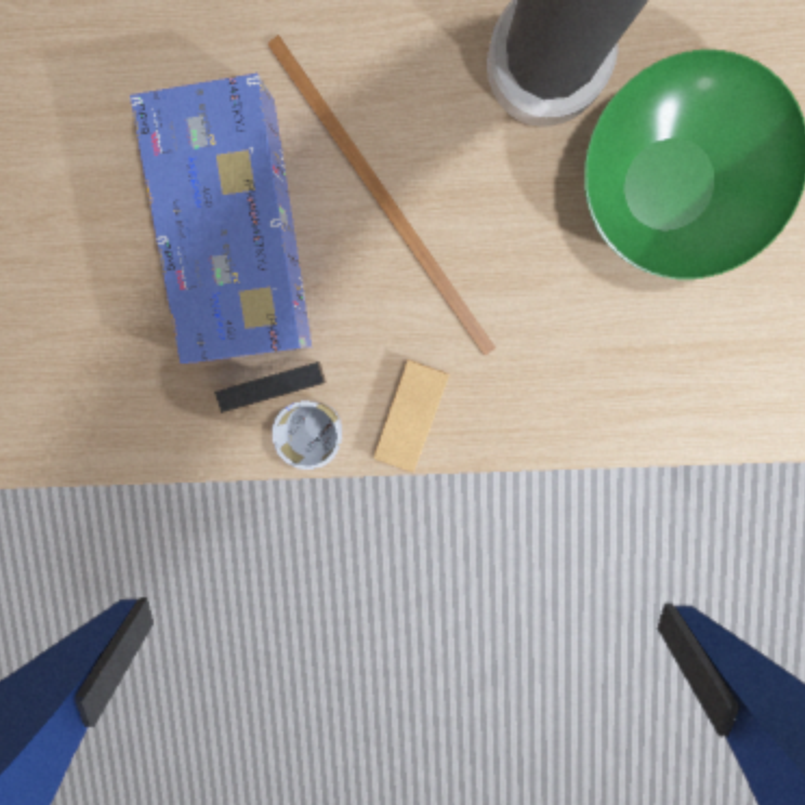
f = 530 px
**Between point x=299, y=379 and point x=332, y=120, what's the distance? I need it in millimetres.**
201 mm

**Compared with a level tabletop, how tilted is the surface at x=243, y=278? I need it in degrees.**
0 deg

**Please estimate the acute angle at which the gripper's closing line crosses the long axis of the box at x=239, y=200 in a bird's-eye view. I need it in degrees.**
82 deg

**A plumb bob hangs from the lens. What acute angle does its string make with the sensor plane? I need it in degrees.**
82 deg

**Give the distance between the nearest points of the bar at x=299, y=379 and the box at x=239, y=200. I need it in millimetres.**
13 mm

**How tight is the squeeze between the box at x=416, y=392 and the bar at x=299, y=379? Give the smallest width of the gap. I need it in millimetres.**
57 mm

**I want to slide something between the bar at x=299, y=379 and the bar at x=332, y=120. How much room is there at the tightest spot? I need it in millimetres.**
112 mm

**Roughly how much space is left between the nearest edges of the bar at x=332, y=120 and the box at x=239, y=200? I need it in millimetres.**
20 mm

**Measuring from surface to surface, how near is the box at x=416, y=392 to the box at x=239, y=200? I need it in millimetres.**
78 mm

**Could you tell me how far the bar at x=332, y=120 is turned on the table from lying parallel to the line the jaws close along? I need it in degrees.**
54 deg

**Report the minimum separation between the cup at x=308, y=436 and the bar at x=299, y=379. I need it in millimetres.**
13 mm

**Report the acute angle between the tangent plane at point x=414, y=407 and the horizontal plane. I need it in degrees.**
0 deg

